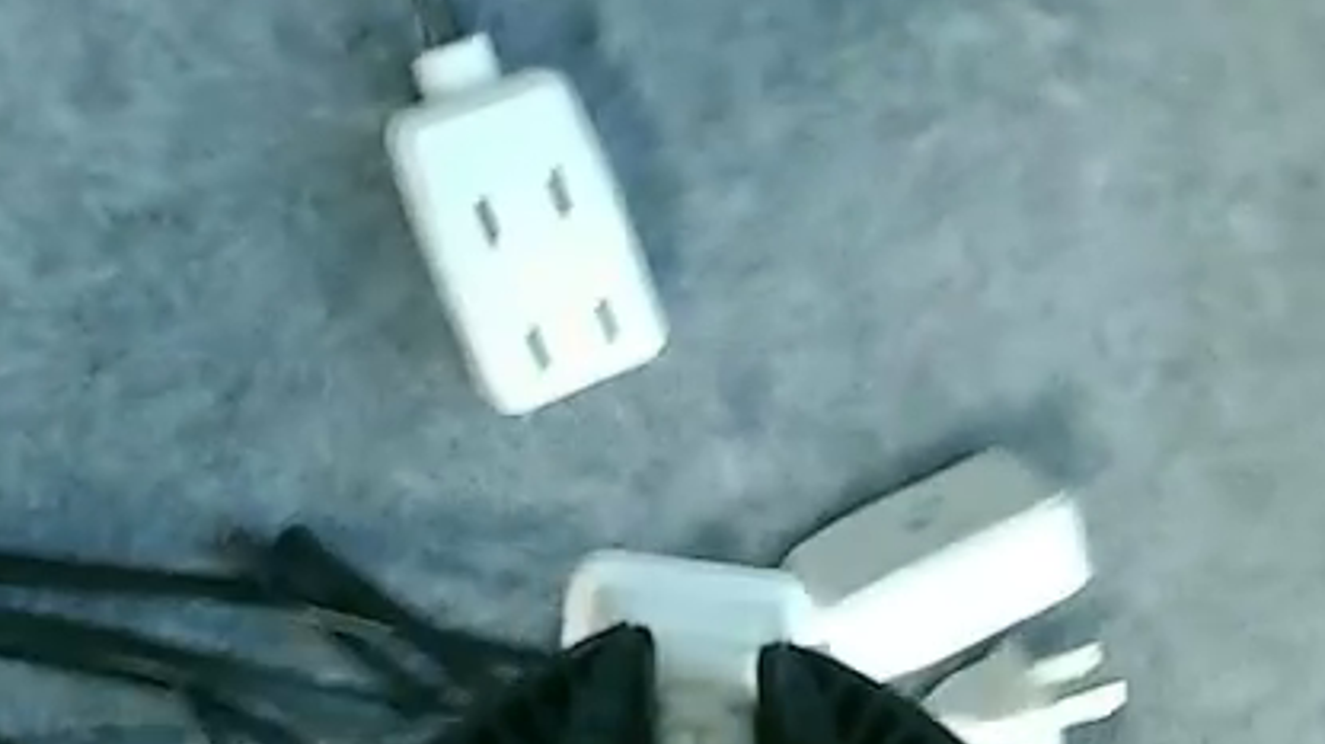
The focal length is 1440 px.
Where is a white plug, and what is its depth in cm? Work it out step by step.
Pixel: (512, 199)
Edge pixels: (450, 46), (587, 384)
Span in the image = sqrt((587 - 450)^2 + (384 - 46)^2) = 365 px
Physical span ≈ 5.4 cm
Distance = focal length * physical span / span in the image = 1440 * 5.4 / 365 = 21.3 cm
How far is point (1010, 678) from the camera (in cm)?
27.3
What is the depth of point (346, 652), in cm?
24.7
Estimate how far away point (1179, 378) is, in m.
0.282
